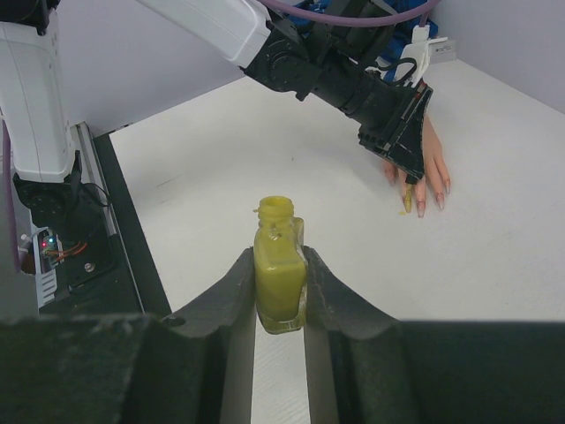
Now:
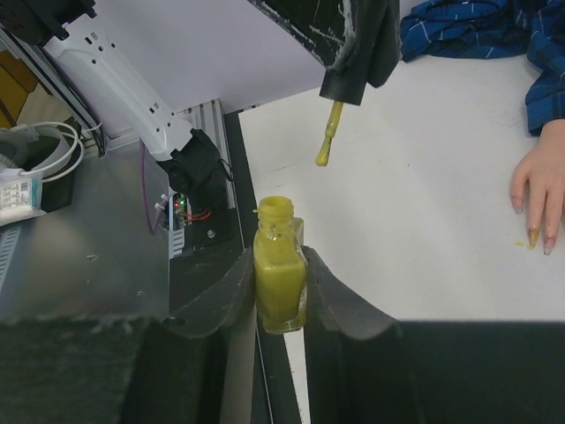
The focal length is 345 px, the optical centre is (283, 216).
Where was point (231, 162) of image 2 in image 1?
[107, 186]
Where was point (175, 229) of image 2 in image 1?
[43, 272]
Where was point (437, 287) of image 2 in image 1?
[337, 269]
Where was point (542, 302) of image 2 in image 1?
[429, 260]
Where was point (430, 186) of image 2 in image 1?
[315, 175]
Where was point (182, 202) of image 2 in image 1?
[51, 240]
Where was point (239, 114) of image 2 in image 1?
[111, 135]
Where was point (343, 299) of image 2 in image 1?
on the gripper
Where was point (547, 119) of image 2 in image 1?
hidden
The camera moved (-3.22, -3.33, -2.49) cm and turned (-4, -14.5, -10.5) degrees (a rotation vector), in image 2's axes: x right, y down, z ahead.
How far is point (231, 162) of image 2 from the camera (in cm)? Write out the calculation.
Same point in image 1: (107, 186)
Lens distortion: small
Without the rotation = (107, 186) rotated by (4, 14.5, 10.5) degrees = (214, 143)
Disparity in y = 143 − 162 = -19 px
Pixels from centre = 143 − 216 = -73 px
Depth = (focal length × move down − pixels from centre × move ahead) / disparity = (345 × (-3.33) − (-73) × (-2.49)) / (-19) = (-1148.85 − 181.77) / (-19) = -1330.62 / (-19) = 70.0 cm
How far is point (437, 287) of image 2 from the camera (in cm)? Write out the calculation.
Same point in image 1: (337, 269)
Lens distortion: small
Without the rotation = (337, 269) rotated by (4, 14.5, 10.5) degrees = (421, 265)
Disparity in y = 265 − 287 = -22 px
Pixels from centre = 265 − 216 = 49 px
Depth = (focal length × move down − pixels from centre × move ahead) / disparity = (345 × (-3.33) − 49 × (-2.49)) / (-22) = (-1148.85 − (-122.01)) / (-22) = -1026.84 / (-22) = 46.7 cm
